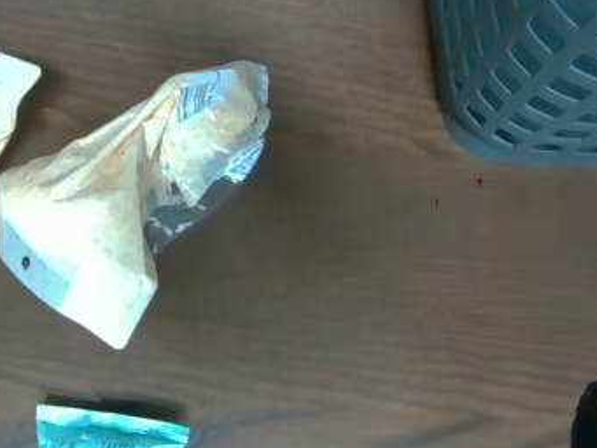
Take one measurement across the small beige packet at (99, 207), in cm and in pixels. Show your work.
True size: about 16.9 cm
Opposite edges: (37, 294), (197, 73)
Size in the image = sqrt((197 - 37)^2 + (294 - 73)^2) = 273 px
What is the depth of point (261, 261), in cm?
37.6
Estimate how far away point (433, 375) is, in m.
0.362
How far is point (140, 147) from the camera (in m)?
0.345
